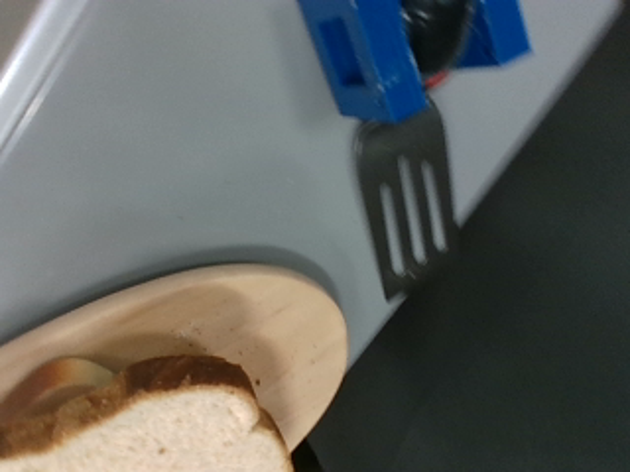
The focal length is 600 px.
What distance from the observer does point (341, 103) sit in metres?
0.20

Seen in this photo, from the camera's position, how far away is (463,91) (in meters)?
0.24

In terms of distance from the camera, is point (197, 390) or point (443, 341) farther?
point (443, 341)

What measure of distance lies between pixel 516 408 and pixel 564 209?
13.9 centimetres

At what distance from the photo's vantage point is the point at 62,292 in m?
0.20

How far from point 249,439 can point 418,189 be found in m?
0.12

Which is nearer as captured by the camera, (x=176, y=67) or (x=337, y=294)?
(x=176, y=67)

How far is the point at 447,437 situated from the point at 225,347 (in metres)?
0.23

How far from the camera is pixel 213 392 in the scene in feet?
0.56

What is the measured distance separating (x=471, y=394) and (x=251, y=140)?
10.57 inches

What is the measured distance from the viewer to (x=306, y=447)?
27.9 cm

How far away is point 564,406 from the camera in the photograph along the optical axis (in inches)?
14.17

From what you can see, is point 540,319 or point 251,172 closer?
point 251,172

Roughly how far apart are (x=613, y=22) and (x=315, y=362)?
0.37 meters

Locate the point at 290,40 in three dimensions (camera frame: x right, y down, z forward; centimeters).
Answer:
(-1.1, -6.3, 19.6)

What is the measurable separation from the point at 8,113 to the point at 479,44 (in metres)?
0.14

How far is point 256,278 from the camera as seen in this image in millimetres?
213

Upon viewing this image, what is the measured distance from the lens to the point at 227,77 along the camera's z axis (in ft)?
0.63

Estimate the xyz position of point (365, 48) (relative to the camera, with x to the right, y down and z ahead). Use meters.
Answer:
(0.011, -0.050, 0.163)

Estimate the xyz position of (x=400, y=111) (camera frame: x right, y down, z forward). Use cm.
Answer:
(2.1, -3.4, 16.9)

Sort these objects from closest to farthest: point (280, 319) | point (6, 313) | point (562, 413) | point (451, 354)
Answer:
point (6, 313)
point (280, 319)
point (562, 413)
point (451, 354)

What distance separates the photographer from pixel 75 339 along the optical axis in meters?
0.19

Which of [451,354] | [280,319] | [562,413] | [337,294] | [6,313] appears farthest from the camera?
[451,354]
